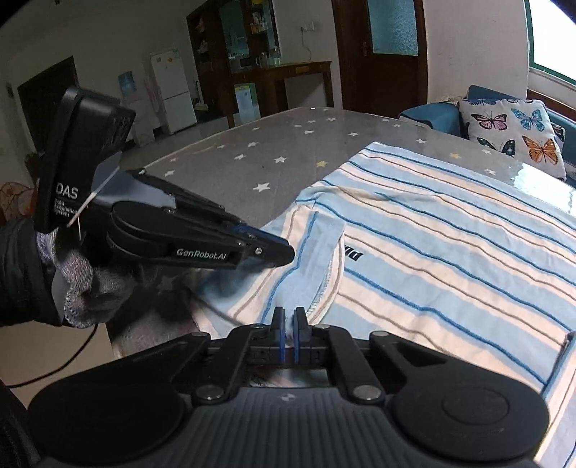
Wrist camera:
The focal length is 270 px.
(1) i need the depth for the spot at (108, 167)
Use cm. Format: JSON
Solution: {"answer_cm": 14}
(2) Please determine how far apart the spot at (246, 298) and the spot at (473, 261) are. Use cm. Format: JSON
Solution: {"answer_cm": 21}
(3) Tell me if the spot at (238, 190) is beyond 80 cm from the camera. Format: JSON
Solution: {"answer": false}
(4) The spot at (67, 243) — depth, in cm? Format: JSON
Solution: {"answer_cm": 13}
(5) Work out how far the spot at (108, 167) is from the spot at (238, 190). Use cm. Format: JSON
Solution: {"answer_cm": 24}
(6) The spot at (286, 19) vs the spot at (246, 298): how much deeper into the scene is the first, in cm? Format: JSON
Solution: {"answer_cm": 186}
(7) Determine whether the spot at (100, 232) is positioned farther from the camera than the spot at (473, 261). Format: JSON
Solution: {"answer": false}
